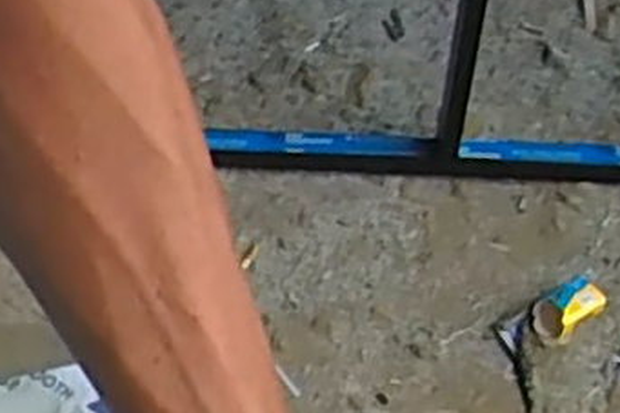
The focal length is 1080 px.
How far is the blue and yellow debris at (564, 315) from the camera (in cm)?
136.0
